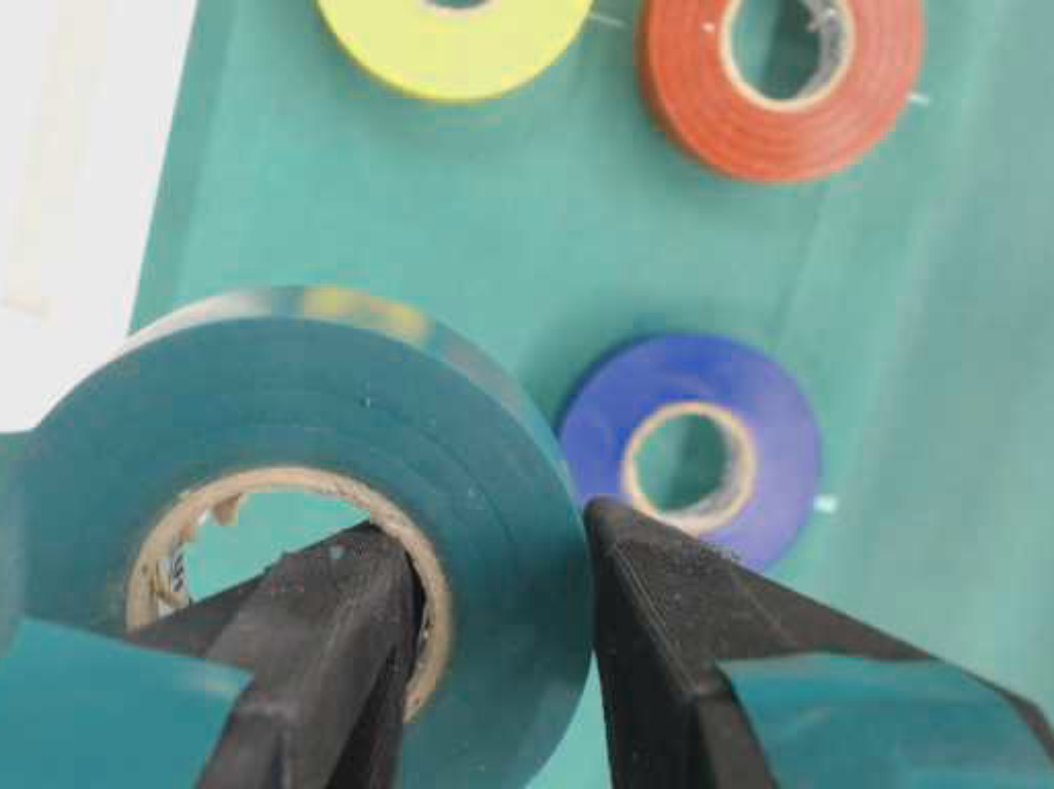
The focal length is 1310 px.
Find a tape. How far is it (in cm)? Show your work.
Position in the image: (668, 379)
Edges: (580, 389), (817, 484)
Size in pixels = √((817 - 580)² + (484 - 389)²) = 255 px
True size ≈ 7.4 cm
Depth = focal length · true size / size in pixels = 1310 · 7.4 / 255 = 38.0 cm
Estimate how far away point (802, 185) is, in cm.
37.6
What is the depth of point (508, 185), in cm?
36.8
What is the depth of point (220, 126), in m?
0.357
